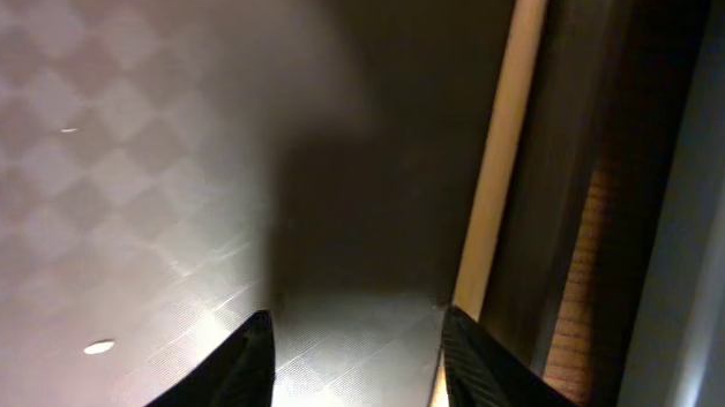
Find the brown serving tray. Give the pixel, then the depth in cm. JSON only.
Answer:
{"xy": [131, 171], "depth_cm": 9.7}

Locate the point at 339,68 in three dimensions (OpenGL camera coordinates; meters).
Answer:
(-0.006, 0.035, -0.096)

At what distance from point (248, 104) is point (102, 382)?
0.290 ft

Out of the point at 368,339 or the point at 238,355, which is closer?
the point at 238,355

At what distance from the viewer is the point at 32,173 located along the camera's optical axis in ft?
0.315

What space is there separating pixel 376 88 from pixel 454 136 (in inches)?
0.94

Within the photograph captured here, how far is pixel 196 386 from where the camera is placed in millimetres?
60

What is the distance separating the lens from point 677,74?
0.309 ft

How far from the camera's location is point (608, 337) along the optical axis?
0.336ft

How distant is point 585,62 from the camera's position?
9.0 centimetres

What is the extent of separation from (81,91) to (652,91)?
146mm

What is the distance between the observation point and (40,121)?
95 mm

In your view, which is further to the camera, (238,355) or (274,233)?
(274,233)

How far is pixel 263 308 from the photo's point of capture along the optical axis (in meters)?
0.103

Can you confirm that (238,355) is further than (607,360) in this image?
No

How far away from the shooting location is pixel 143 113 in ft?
0.313

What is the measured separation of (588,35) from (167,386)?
0.145m

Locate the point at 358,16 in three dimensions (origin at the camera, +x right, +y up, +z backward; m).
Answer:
(-0.001, 0.047, -0.094)
